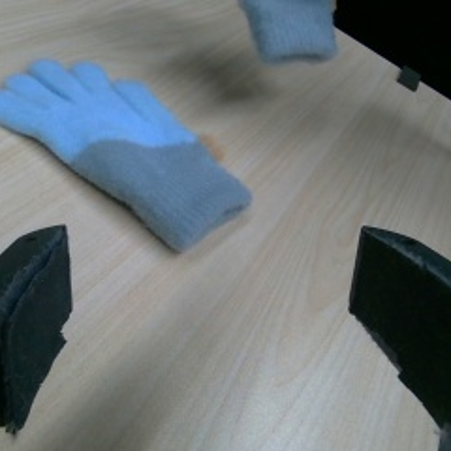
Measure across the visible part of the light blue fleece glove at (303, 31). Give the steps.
Physical span ≈ 4.7 cm
Edge pixels: (250, 31), (333, 31)
Span in pixels = 333 − 250 = 83 px
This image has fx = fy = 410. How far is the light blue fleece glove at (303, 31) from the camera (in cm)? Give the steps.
Depth = focal length × physical span ÷ span in pixels = 410 × 4.7 ÷ 83 = 23.2 cm
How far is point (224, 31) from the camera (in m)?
0.338
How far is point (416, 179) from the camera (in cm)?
28.6
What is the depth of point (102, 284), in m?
0.158
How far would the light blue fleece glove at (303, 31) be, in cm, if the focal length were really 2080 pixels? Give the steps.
Depth = focal length × physical span ÷ span in pixels = 2080 × 4.7 ÷ 83 = 117.8 cm
